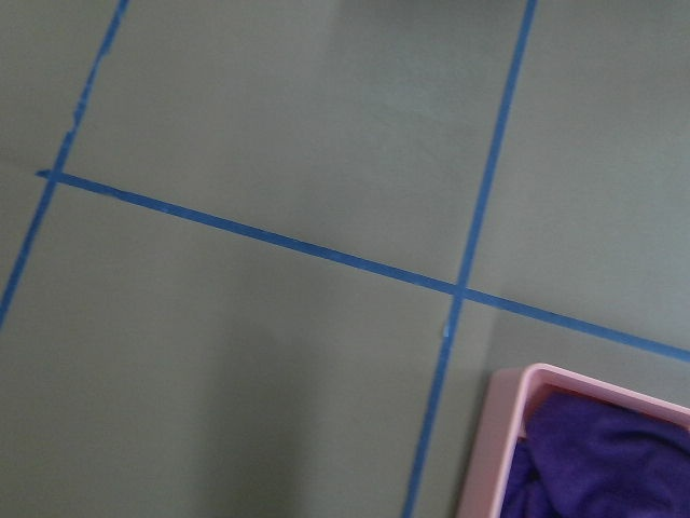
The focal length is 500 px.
Prompt: The spot at x=126, y=100 — depth?
Response: ~48.7 cm.

Prompt: I want to know how far the spot at x=240, y=191 is from the camera.
Response: ~47.5 cm.

Prompt: How far away from the viewer does the spot at x=174, y=321 sit?
Response: ~45.6 cm.

Prompt: How far do you reckon the spot at x=191, y=78 is from the spot at x=174, y=321?
Response: ~23.8 cm.

Prompt: Has the spot at x=224, y=50 got more than 30 cm of space between it and the camera? Write 1 for yes and 0 for no.
Response: 1

Prompt: Can you tell how far the spot at x=119, y=81 is from the camera?
Response: ~49.0 cm.

Prompt: what is distance of the spot at x=191, y=78 to the camera
Response: ~49.1 cm.

Prompt: What's the z-distance of the spot at x=561, y=304 from the camera?
Response: ~46.4 cm.

